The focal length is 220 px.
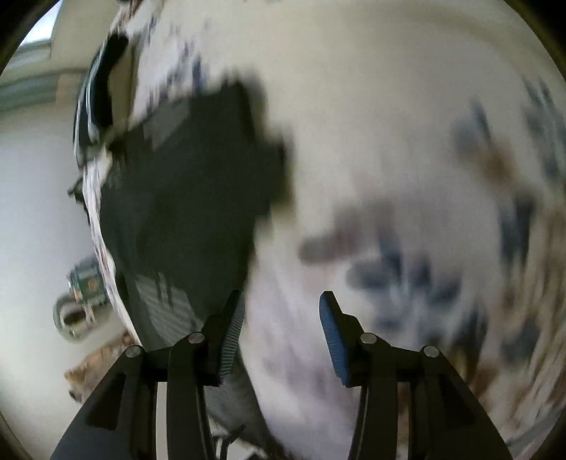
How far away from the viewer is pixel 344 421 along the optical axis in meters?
0.173
